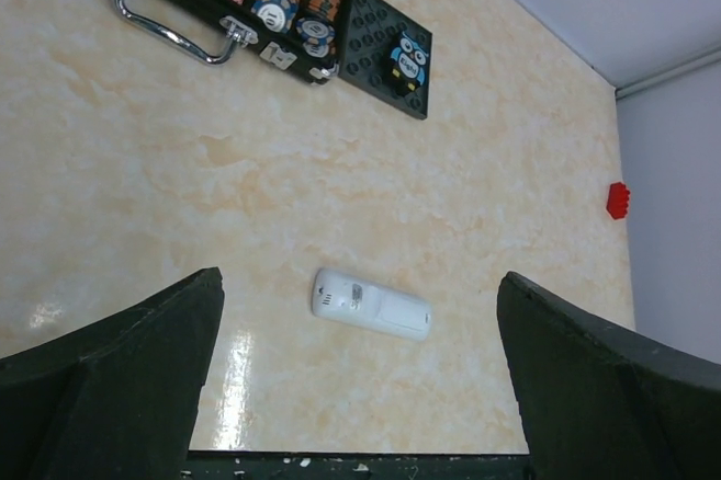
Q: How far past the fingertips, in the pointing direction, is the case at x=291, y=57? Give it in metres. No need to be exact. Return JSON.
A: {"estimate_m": 0.32}
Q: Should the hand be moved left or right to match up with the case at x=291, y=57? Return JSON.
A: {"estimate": "left"}
